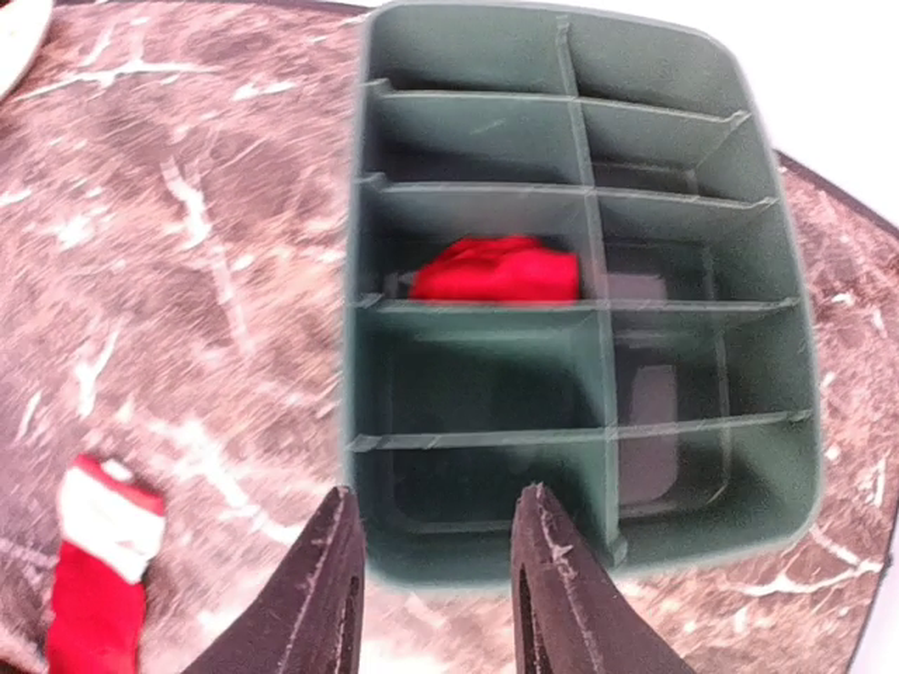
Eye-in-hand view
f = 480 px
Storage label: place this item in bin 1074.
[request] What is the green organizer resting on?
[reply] A marble-patterned surface
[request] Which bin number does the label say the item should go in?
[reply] The label says it should go in bin 1074.
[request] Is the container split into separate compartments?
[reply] Yes, dividers split it into several compartments.
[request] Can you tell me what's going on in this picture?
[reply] A gripper reaches toward a divided green container on a marble-patterned surface, with red fabric-like items in and beside it.
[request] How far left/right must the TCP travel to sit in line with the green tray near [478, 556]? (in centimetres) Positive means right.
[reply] +1.8
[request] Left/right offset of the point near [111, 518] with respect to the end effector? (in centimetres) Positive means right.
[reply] -21.5
